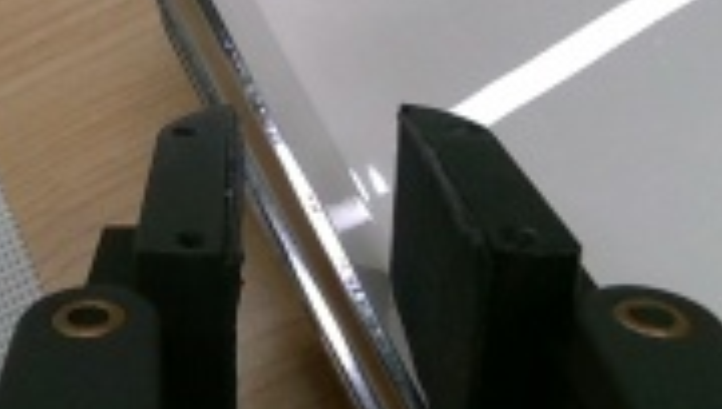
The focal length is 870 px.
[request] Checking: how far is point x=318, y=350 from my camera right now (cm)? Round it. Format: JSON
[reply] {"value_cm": 13}
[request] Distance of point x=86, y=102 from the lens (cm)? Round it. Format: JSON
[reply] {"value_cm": 15}
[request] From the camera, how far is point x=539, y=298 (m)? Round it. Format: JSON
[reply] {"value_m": 0.08}
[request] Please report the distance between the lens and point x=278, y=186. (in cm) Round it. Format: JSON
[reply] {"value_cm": 10}
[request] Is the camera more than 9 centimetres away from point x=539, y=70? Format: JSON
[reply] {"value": true}
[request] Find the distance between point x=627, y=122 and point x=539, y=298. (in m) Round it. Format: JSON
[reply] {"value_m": 0.07}
